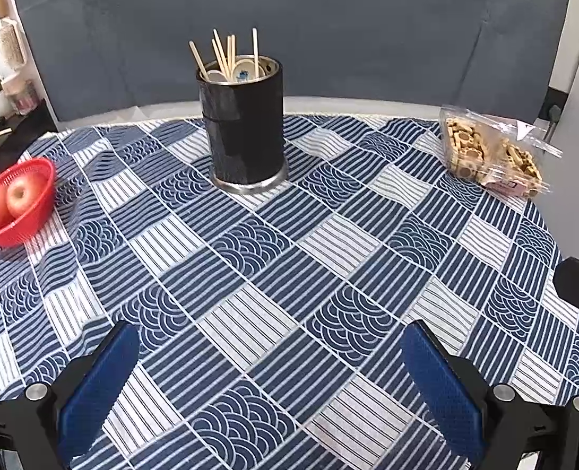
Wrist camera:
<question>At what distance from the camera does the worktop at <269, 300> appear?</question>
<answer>Roughly 33.8 cm.</answer>
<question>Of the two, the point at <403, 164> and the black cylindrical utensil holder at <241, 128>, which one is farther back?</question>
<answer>The point at <403, 164>.</answer>
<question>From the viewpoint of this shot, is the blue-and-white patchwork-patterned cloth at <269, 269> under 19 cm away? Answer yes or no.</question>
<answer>No.</answer>
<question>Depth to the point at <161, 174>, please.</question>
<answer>Roughly 47.3 cm.</answer>
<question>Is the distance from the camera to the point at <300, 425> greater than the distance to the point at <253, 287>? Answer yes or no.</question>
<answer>No.</answer>
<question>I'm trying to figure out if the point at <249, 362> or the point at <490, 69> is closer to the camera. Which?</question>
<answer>The point at <249, 362>.</answer>
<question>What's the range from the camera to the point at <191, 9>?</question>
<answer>Roughly 46.2 cm.</answer>
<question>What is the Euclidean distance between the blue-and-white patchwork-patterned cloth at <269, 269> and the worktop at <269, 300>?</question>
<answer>Roughly 4.0 cm.</answer>
